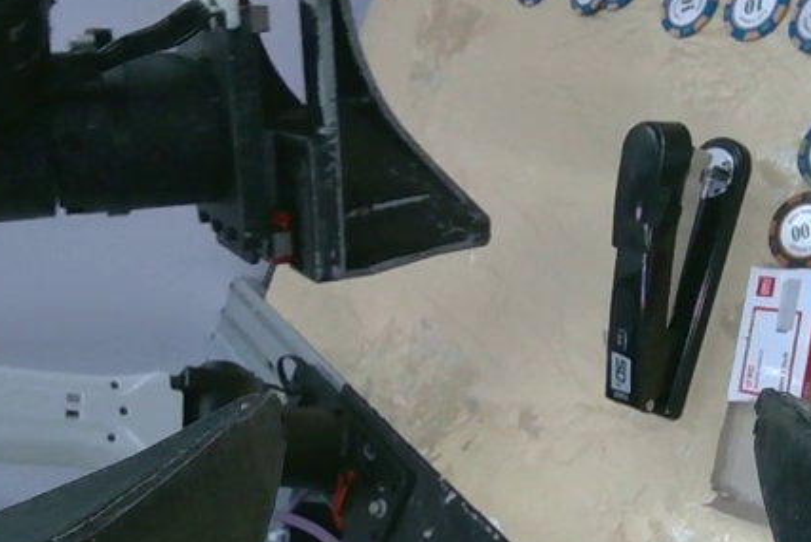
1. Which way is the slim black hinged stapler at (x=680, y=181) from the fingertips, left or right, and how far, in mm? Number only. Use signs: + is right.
81
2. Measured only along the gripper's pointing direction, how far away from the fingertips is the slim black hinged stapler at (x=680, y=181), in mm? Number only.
240
